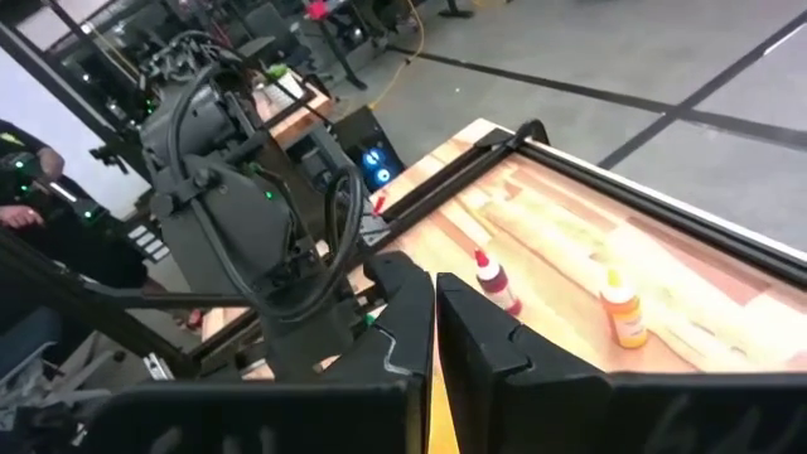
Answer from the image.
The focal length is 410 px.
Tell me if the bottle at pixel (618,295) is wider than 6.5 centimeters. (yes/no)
no
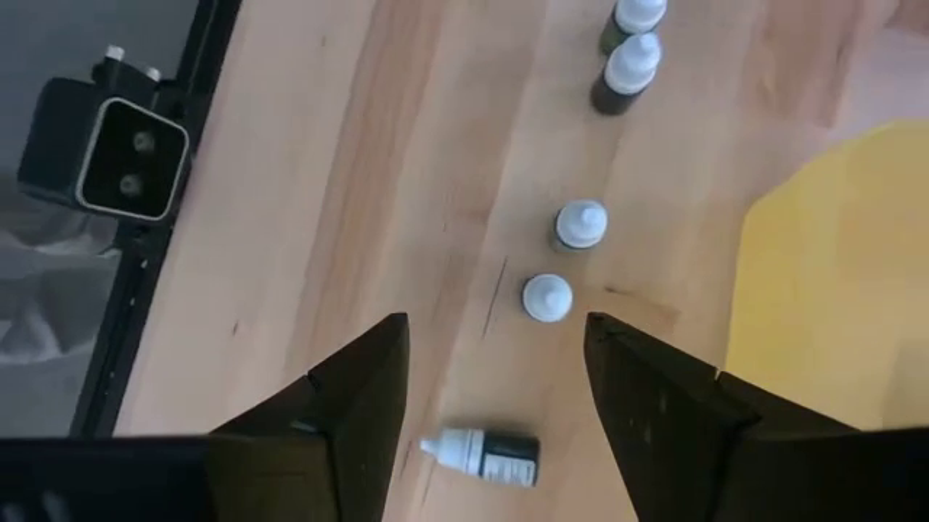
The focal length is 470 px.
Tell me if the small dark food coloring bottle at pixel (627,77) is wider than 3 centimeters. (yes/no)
no
